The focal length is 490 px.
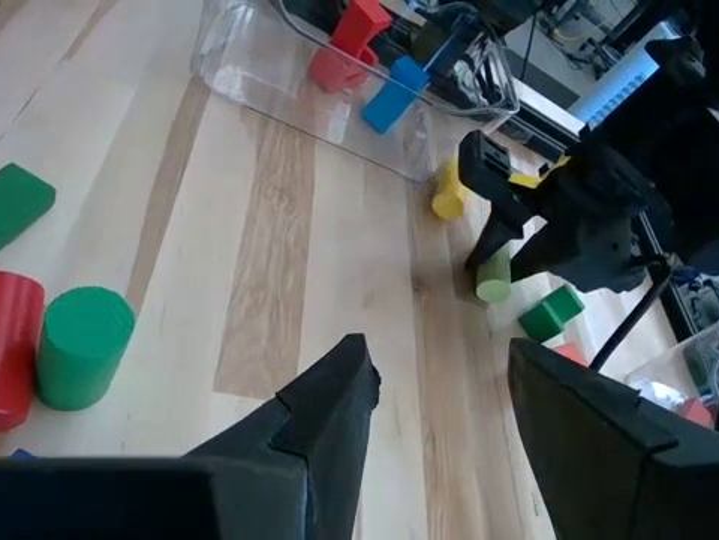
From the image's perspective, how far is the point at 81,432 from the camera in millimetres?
222

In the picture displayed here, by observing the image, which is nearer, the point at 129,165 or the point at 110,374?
the point at 110,374

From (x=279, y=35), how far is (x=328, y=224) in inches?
8.52

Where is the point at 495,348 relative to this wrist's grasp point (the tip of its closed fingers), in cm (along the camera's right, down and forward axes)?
(9.1, 4.5, 28.2)

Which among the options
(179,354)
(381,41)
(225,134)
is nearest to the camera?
(179,354)

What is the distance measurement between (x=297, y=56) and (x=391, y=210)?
6.98 inches

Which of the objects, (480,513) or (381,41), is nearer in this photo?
(480,513)

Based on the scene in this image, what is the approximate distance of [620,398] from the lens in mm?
71

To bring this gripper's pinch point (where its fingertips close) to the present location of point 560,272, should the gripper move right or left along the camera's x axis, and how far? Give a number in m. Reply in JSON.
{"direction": "right", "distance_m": 0.118}

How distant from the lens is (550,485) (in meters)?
0.082

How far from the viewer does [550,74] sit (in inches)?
136.24

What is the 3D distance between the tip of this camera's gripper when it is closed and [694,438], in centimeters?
5.4

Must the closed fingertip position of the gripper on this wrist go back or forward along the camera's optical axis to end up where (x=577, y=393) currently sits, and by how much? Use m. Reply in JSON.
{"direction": "back", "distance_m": 0.035}

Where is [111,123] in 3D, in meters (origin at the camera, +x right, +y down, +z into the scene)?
(-0.154, -0.091, 0.317)

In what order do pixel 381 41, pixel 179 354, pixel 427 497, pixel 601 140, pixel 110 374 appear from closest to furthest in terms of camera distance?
pixel 110 374
pixel 179 354
pixel 427 497
pixel 601 140
pixel 381 41

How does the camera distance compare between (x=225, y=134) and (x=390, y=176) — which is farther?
(x=390, y=176)

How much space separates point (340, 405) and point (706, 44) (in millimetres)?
316

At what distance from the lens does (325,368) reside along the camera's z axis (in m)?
0.087

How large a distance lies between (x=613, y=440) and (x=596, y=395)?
0.039 feet

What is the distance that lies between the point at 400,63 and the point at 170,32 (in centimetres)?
18.7

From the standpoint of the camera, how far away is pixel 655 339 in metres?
0.541

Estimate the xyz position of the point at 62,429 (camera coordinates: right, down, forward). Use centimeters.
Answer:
(-12.7, 6.8, 21.9)

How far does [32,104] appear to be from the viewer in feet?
0.970

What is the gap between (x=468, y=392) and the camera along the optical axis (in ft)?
1.146

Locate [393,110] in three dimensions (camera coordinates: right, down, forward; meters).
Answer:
(0.032, -0.148, 0.453)

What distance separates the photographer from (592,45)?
13.047 ft

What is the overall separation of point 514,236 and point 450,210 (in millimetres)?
88
